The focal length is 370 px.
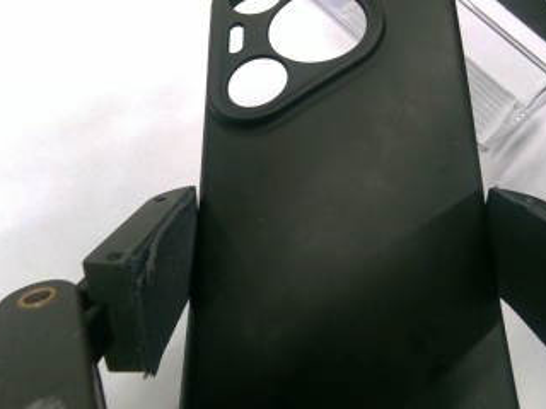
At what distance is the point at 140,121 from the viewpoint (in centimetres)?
20.5

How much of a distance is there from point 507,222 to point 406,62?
1.85 inches

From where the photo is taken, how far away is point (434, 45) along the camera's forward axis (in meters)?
0.093

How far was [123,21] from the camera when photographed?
235mm

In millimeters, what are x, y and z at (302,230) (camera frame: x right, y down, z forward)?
(7, 6, 81)

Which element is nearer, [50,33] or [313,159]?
[313,159]

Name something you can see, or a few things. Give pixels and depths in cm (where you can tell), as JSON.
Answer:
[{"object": "clear stand", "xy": [511, 94]}, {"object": "case", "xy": [342, 212], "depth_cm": 8.1}]

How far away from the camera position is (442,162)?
0.269 ft

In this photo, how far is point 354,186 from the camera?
3.27 inches

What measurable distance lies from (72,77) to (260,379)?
0.198 metres

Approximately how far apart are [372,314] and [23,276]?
5.82 inches

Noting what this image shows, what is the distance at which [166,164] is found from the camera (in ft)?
0.646

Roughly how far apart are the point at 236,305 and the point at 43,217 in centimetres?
13.1

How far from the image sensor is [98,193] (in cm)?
18.1

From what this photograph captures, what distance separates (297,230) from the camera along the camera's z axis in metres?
0.081

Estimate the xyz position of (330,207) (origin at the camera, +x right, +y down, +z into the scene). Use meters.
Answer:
(0.013, 0.001, 0.082)

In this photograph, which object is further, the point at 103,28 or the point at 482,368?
the point at 103,28

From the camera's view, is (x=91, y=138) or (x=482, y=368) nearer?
(x=482, y=368)
